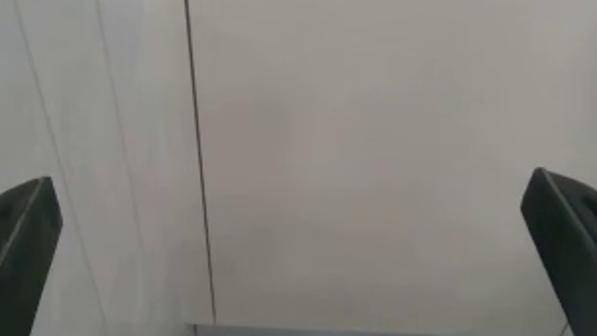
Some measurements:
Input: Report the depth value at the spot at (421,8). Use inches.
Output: Approx. 19 in
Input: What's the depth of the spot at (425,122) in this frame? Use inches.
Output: Approx. 21 in
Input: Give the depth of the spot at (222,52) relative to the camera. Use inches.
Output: Approx. 20 in
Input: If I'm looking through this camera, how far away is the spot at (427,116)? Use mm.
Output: Approx. 542 mm
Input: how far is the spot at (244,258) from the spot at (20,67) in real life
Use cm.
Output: Approx. 40 cm
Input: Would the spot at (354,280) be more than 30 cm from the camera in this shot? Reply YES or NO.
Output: YES
